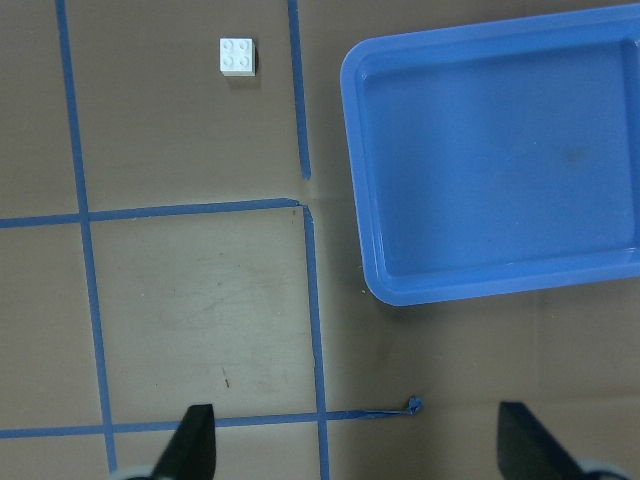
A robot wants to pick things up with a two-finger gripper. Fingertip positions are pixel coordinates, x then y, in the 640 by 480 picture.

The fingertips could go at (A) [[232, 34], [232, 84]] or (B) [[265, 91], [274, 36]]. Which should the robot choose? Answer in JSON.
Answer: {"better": "A", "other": "misses"}

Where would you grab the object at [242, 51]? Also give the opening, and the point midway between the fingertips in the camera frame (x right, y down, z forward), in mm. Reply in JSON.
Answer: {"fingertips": [[212, 59], [265, 59]], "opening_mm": 55, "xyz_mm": [-86, -188, 478]}

